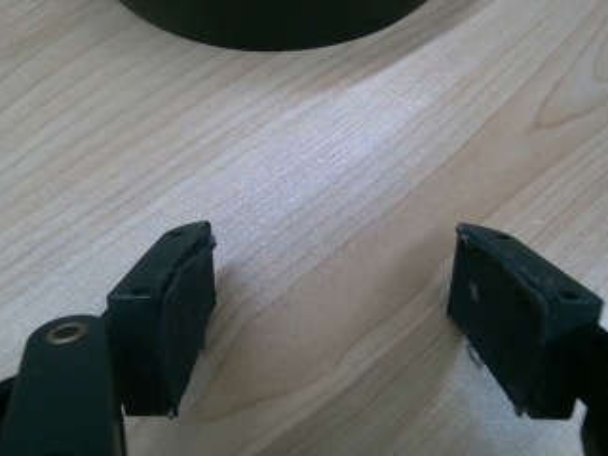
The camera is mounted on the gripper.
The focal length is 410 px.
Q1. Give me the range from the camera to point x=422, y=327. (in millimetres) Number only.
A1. 104

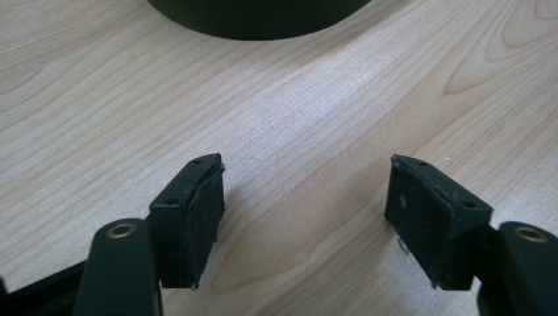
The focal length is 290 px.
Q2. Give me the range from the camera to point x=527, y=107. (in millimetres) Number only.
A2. 126

